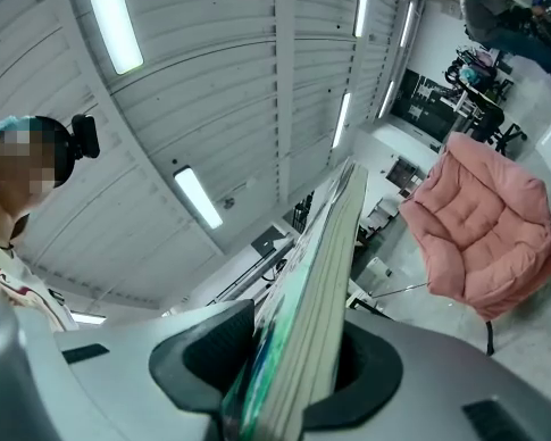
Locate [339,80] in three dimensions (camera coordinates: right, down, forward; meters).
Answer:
(1.152, -2.550, 2.527)

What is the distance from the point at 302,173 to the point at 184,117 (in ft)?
9.106

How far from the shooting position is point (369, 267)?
9.139 ft

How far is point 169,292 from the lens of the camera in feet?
10.075

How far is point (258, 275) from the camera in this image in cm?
340.3

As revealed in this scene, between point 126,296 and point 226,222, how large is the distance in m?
2.185

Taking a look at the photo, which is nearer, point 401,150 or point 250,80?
point 250,80

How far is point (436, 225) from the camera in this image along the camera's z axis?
746 mm

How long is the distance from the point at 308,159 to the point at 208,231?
249.4 centimetres

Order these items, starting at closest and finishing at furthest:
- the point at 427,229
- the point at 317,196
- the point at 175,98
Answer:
the point at 427,229 < the point at 175,98 < the point at 317,196

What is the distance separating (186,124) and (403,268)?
11.578ft

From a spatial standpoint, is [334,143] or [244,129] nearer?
[244,129]

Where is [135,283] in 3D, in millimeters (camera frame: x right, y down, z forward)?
(-2257, 1020, 2263)

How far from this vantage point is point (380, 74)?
10.315ft

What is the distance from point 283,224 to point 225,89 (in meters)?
2.750

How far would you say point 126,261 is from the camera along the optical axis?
1927 millimetres

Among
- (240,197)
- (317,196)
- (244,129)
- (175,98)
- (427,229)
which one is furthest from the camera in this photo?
(317,196)

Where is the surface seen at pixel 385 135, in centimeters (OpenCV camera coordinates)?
(298.6, -229.9, 395.4)

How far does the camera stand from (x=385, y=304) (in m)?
2.013

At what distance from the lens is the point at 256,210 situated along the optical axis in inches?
137.83

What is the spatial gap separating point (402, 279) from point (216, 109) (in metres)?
3.279

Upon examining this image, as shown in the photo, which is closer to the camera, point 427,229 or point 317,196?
point 427,229

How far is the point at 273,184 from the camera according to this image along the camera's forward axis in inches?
131.05
